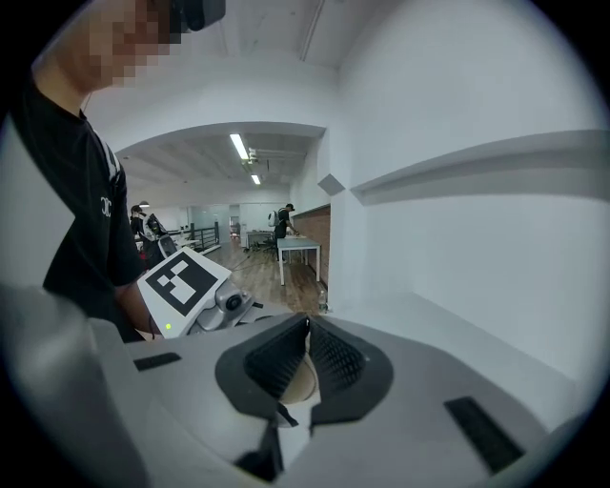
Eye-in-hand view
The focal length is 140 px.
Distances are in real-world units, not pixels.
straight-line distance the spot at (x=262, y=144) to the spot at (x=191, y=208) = 13.9 ft.
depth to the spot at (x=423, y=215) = 2.3 ft.
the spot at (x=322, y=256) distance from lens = 9.6 ft.
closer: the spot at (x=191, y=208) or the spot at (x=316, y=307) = The spot at (x=316, y=307).
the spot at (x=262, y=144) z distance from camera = 11.2 ft.
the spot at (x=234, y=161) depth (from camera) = 15.0 ft.
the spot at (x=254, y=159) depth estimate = 11.6 ft.
